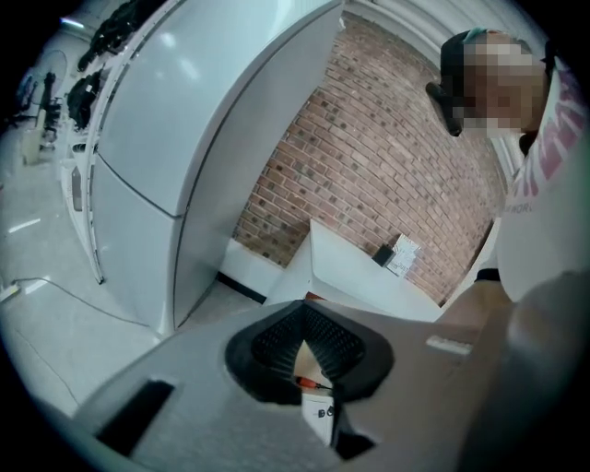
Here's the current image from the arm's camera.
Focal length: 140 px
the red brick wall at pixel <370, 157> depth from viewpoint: 73.9 centimetres.
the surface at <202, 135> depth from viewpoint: 19.3 centimetres.
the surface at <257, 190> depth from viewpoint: 80.7 centimetres.
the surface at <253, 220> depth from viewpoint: 85.8 centimetres.
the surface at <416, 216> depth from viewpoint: 83.1 centimetres.
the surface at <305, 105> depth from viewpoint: 65.9 centimetres.
